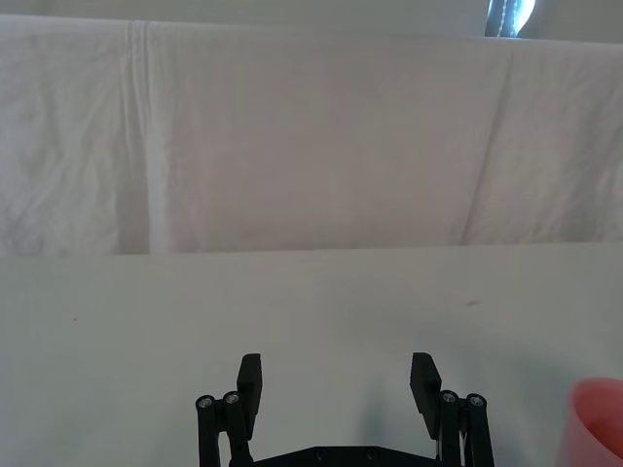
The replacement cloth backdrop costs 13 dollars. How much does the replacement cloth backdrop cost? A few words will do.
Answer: It costs 13 dollars
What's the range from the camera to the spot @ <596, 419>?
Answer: The spot @ <596, 419> sits about 248 mm away.
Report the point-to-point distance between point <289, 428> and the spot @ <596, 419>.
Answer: I'd say 211 mm.
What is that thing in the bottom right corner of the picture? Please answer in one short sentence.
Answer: It is a pinkish-red object that looks like a cup, partly cut off by the edge.
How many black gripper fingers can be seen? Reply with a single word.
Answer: Two
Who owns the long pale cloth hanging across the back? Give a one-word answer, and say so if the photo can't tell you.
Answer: Unknown
